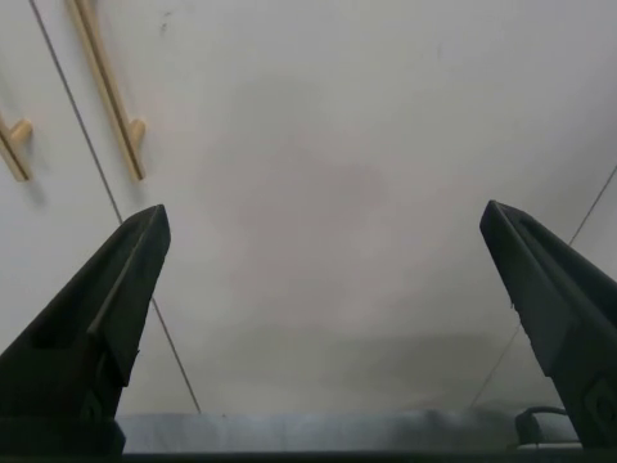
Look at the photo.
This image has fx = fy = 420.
Depth-wise, which is further back, the surface at (342, 282) or the surface at (458, 208)?
Answer: the surface at (342, 282)
Ranking the surface at (417, 268) and the surface at (361, 165) by distance from the camera, which comes out farther?
Answer: I'd go with the surface at (417, 268).
distance camera the surface at (238, 374)
Round it.
Answer: 53 centimetres or so.
Which is the more distant of the surface at (143, 445) and the surface at (378, 138)?
Answer: I'd go with the surface at (143, 445).
Measure how far the surface at (238, 374) and the surface at (361, 165) are from each other. Round it.
Answer: It's about 35 centimetres.
